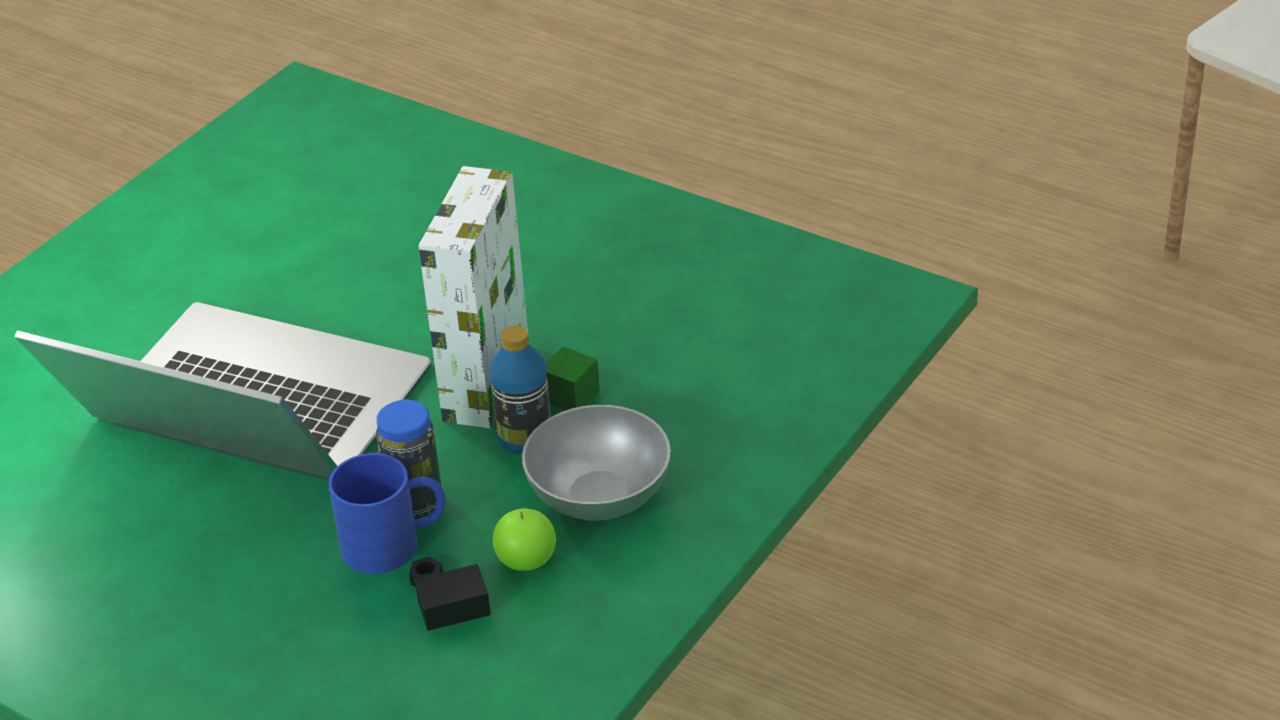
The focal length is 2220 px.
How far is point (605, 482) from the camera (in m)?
2.481
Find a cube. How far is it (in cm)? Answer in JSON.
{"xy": [572, 379], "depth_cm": 255.2}
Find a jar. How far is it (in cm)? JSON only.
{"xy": [411, 447], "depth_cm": 238.3}
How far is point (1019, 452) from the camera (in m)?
3.675
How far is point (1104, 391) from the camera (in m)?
3.784
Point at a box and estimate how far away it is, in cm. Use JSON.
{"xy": [452, 597], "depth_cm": 231.2}
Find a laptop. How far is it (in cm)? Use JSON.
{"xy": [235, 416], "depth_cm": 241.2}
